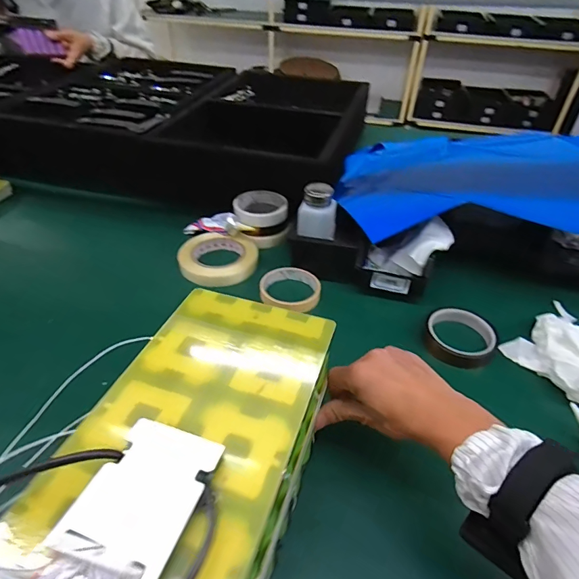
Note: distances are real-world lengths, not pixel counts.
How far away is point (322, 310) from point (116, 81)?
926 mm

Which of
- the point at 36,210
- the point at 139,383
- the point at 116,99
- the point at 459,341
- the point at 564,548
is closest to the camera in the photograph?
the point at 564,548

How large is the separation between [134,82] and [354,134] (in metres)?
0.61

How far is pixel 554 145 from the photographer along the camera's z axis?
28.19 inches

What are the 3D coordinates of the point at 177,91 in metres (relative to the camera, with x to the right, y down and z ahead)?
(-0.281, -0.496, 1.033)

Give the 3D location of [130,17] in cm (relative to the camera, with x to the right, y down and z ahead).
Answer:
(-48.0, -82.4, 124.7)

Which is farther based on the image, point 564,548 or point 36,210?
point 36,210

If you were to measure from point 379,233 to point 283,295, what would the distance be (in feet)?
0.57

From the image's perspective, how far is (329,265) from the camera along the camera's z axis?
612 millimetres

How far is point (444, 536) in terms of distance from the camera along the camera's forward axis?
37.1cm

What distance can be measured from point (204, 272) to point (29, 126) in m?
0.53

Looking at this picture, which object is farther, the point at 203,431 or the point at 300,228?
the point at 300,228

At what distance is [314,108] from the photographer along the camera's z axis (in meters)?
1.10

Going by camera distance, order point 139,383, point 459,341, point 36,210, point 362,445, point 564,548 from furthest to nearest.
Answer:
point 36,210
point 459,341
point 362,445
point 139,383
point 564,548

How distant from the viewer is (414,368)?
36.9 centimetres

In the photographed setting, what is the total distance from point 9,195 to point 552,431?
3.159ft

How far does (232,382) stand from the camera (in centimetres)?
30.8

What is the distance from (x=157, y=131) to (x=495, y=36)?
2.37 metres

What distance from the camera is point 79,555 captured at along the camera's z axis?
0.20m

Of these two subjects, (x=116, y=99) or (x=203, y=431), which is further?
(x=116, y=99)

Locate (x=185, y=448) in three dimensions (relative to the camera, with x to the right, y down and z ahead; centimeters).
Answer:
(-6.4, 9.9, 25.6)

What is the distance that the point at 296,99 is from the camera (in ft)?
3.58

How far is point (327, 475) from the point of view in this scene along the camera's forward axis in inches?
17.09
